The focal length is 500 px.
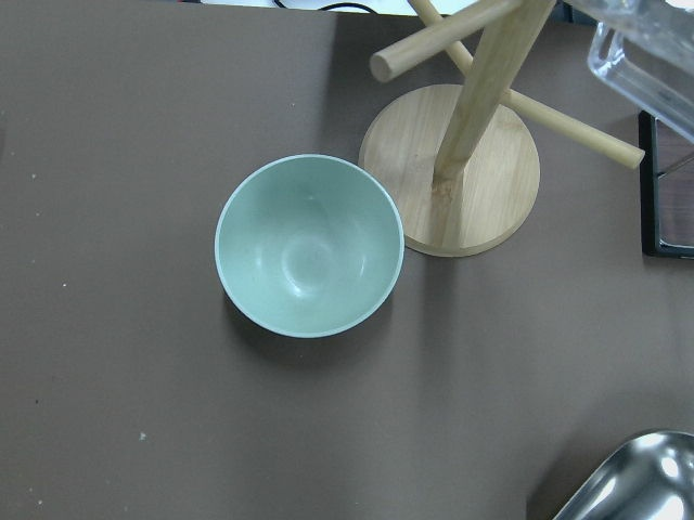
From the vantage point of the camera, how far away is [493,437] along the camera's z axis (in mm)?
379

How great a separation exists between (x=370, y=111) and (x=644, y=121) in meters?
0.23

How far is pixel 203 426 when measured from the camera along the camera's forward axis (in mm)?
384

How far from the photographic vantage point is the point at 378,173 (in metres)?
0.41

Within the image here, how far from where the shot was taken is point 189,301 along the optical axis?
0.41 m

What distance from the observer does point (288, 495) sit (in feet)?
1.22

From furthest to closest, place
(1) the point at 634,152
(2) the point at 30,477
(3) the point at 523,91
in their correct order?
1. (3) the point at 523,91
2. (2) the point at 30,477
3. (1) the point at 634,152

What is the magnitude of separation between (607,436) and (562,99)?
280 millimetres

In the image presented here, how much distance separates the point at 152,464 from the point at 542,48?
476mm

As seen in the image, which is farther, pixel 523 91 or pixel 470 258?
pixel 523 91

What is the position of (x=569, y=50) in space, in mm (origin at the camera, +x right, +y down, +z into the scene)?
(198, -186, 447)

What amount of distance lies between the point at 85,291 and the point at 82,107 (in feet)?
0.54

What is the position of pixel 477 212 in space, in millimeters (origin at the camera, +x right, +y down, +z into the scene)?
(104, -37, 405)

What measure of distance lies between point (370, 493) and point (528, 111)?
11.25 inches

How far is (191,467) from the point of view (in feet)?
1.24

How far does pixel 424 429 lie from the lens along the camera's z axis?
1.249 ft

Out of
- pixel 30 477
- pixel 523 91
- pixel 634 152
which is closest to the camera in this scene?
pixel 634 152

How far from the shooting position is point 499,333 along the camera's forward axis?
395 mm

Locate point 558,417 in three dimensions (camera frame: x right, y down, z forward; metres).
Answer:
(0.160, 0.121, 0.381)

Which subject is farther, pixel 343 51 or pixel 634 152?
pixel 343 51

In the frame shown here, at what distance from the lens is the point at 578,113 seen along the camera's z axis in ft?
1.42

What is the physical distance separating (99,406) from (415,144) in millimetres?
328
